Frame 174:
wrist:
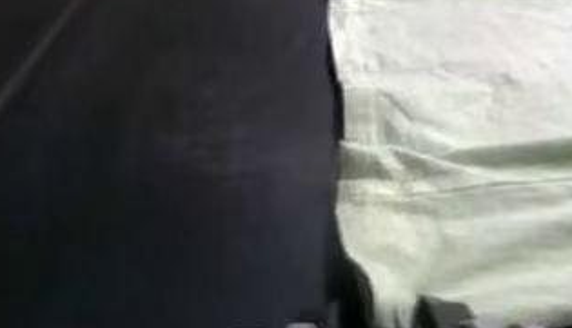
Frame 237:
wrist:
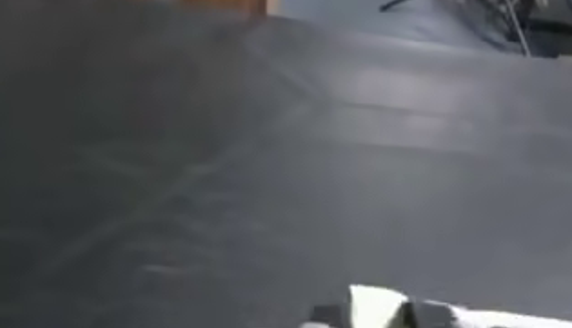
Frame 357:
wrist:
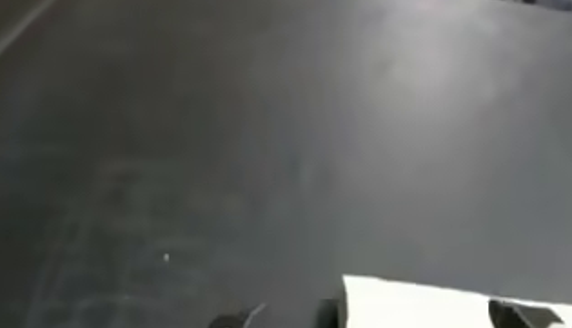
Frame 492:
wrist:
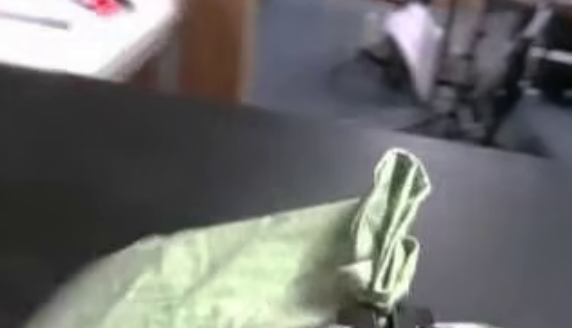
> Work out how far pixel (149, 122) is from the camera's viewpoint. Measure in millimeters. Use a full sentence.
From the viewpoint of this photo, pixel (149, 122) is 581 mm away.
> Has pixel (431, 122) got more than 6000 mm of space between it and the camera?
Nope.
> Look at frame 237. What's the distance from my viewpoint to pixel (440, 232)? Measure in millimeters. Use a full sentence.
The camera is separated from pixel (440, 232) by 265 mm.
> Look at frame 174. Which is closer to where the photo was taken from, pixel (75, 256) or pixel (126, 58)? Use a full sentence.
Pixel (75, 256) and pixel (126, 58) differ in depth, and the closer of them is pixel (75, 256).
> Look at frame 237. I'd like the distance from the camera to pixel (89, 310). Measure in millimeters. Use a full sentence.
The range from the camera to pixel (89, 310) is 219 mm.
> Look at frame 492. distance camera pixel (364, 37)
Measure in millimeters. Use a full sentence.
The camera is separated from pixel (364, 37) by 4204 mm.
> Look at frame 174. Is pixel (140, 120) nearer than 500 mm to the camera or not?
Yep.
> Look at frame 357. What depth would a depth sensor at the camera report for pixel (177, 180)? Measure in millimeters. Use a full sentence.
In camera coordinates, pixel (177, 180) has a depth of 304 mm.
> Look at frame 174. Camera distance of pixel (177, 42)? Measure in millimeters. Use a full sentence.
Pixel (177, 42) has a depth from the camera of 450 mm.
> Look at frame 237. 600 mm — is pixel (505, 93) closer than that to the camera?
Yep.
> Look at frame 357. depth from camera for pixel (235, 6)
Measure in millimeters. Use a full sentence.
From where the picture was taken, pixel (235, 6) is about 469 mm away.
